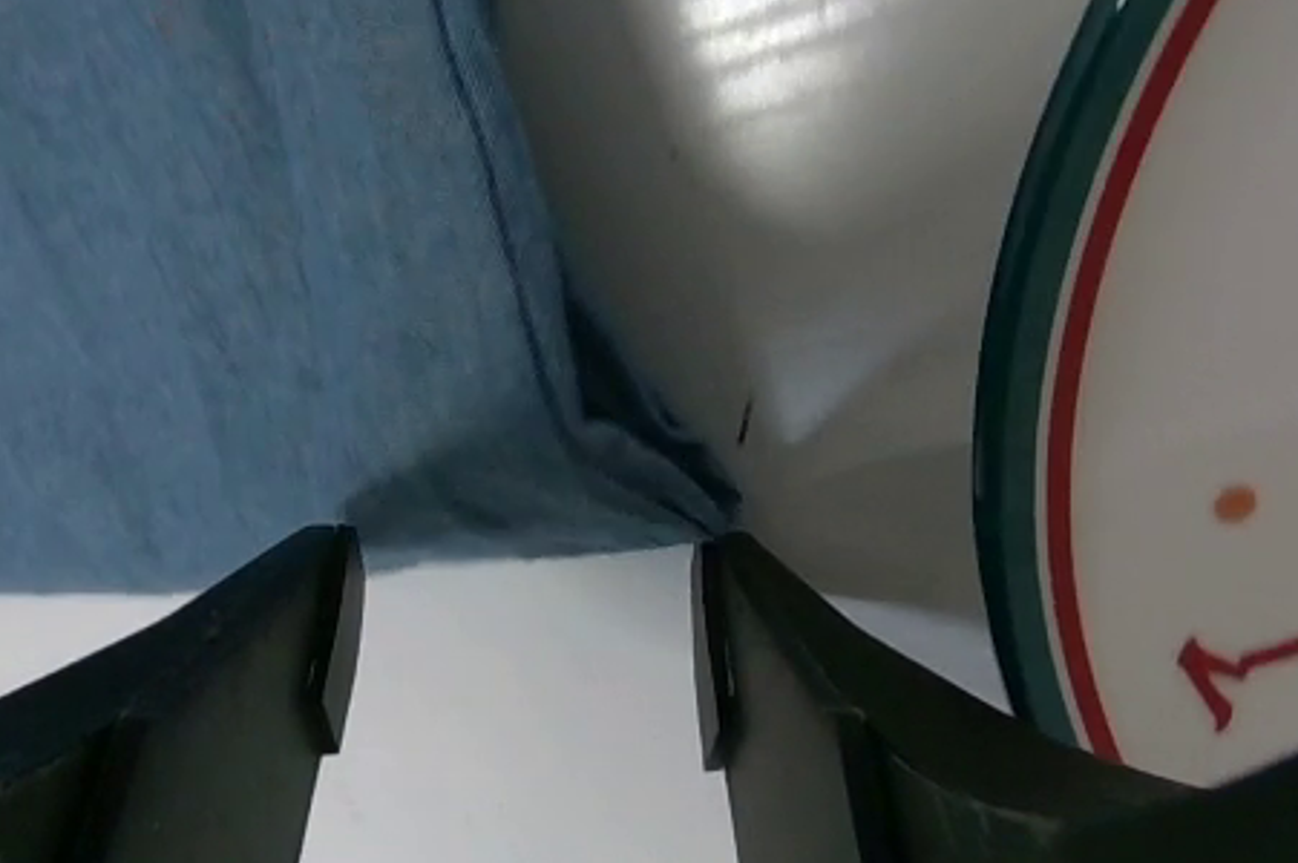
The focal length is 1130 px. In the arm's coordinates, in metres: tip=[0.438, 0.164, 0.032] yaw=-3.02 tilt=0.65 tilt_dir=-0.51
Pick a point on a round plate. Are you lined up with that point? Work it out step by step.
Round plate: at (1221, 378)
Going straight down, the gripper lands at: (532, 547)
Offset right in the picture ≈ 0.071 m
Offset up in the picture ≈ 0.040 m
Picture right, in the arm's axes = (cos(yaw), sin(yaw)) = (cos(-3.02), sin(-3.02)) = (-0.993, -0.121)
Picture up, in the arm's axes = (-sin(yaw), cos(yaw)) = (0.121, -0.993)
Move = offset right × picture right + offset up × picture up = 0.071 × (-0.993, -0.121) + 0.040 × (0.121, -0.993) = (-0.066, -0.048) m
Goal = tip + move = (0.438, 0.164) + (-0.066, -0.048) = (0.372, 0.116) m
Distance to move = √((-0.066)² + (-0.048)²) = 0.082 m
Lined up (within 0.02 m)? 0.082 ≥ 0.02, so no
